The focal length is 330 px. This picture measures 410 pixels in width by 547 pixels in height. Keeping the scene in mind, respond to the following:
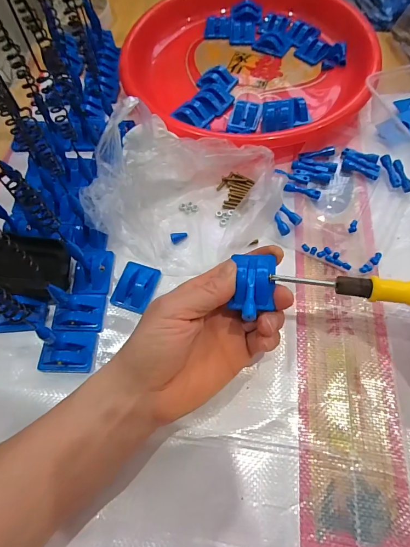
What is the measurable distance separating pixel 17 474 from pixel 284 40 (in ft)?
1.768

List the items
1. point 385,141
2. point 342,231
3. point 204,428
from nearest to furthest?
point 204,428
point 342,231
point 385,141

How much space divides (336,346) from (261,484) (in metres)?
0.119

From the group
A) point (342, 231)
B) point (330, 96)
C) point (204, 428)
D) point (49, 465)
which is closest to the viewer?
point (49, 465)

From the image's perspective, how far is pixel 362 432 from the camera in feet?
0.822

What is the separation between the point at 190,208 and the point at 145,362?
0.181 m

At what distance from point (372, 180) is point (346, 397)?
219 millimetres

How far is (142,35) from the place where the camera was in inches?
16.57

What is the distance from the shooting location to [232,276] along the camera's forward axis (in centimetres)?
23.4

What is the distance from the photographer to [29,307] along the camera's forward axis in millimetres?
290

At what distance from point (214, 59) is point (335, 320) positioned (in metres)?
0.370

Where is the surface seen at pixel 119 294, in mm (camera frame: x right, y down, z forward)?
(-77, 18, 300)

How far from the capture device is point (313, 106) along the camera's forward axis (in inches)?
15.78

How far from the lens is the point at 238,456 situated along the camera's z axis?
0.806ft

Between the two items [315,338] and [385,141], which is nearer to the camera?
[315,338]

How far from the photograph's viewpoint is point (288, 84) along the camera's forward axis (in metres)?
0.417

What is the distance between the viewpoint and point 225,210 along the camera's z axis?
0.342 meters

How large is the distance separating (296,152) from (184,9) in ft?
0.898

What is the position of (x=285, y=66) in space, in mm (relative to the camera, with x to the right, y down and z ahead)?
(103, -267, 428)

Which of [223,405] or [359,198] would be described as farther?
[359,198]

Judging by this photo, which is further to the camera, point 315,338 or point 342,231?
point 342,231

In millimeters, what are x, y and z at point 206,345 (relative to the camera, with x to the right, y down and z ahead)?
(1, 53, 246)

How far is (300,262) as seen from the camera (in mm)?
313
